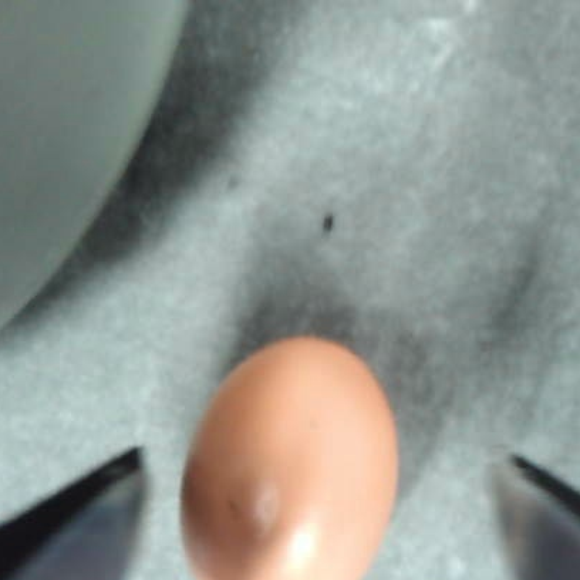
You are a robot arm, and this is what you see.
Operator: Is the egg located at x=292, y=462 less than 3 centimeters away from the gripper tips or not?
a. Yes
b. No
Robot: a.
